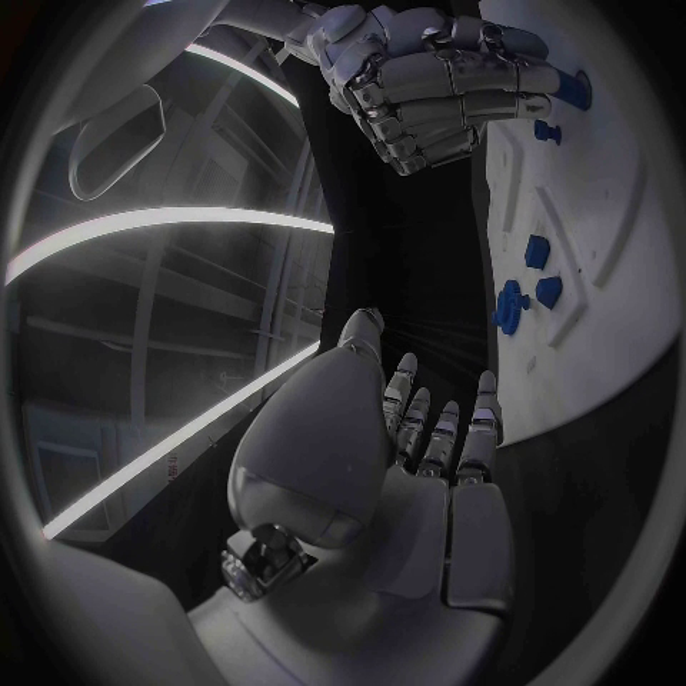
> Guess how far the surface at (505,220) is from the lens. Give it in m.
around 0.19 m
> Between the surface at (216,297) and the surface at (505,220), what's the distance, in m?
around 2.35 m
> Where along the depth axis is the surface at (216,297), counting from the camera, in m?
around 1.83 m
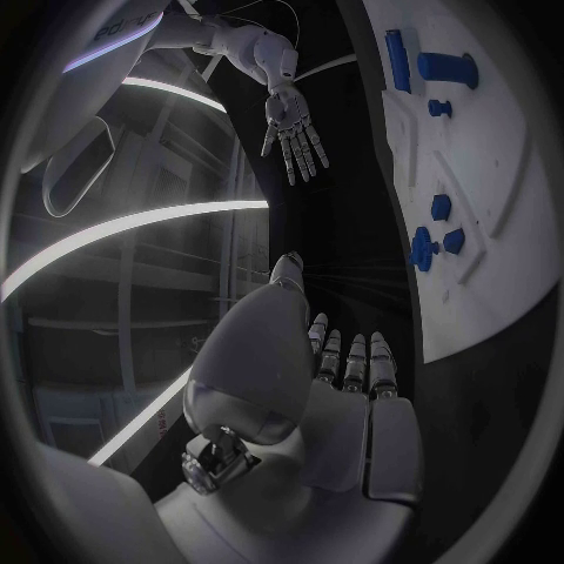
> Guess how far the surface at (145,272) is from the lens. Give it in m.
around 1.46 m
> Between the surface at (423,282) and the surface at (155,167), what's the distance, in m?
around 2.78 m
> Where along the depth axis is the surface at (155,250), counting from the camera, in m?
around 1.70 m
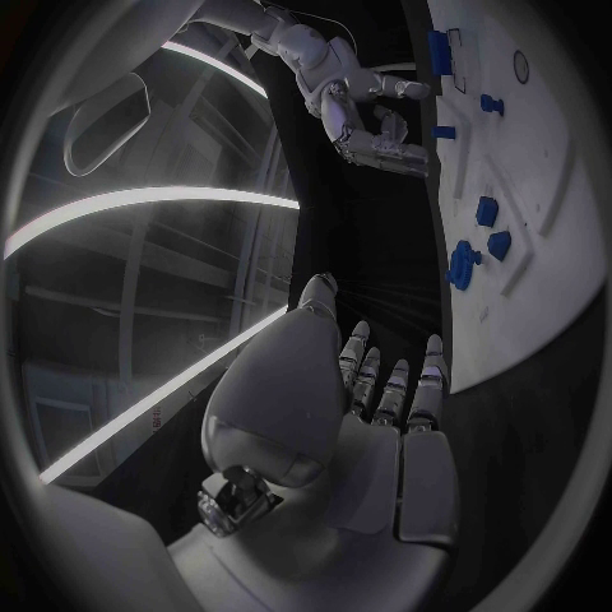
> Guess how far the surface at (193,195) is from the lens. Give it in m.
around 1.16 m
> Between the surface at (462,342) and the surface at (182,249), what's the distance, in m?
around 2.53 m
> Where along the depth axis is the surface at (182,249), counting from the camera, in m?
around 1.80 m
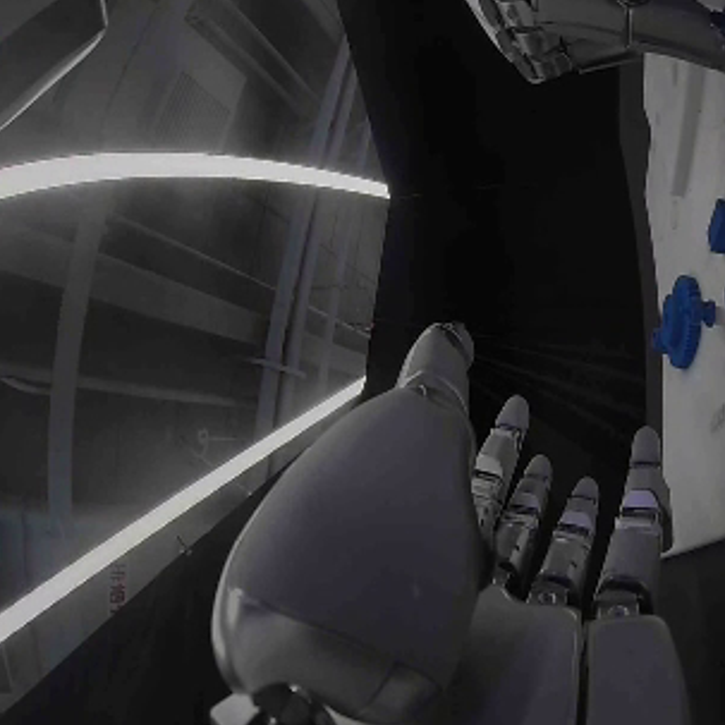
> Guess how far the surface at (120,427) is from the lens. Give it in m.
around 1.84 m
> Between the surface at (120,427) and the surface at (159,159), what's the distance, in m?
around 1.41 m
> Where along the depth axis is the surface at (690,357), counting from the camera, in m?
around 0.15 m
